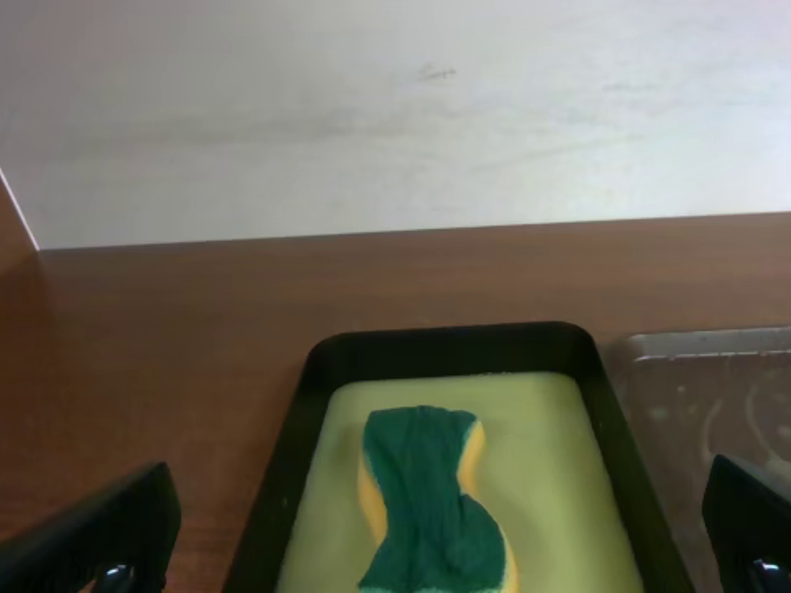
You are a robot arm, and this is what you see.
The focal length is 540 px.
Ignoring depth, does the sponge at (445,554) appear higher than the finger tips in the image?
No.

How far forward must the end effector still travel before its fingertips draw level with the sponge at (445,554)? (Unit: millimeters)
89 mm along the approach axis.

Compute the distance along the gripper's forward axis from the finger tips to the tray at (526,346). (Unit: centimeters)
Close to 25.1 cm.

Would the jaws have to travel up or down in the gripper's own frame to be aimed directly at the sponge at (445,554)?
Move down.

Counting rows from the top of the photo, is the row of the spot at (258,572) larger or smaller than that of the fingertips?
The row number is larger for the spot at (258,572).

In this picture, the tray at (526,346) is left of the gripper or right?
Right, as far as I can tell.

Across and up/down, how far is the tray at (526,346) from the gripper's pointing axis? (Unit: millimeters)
Move the gripper 57 mm to the right and 123 mm down.

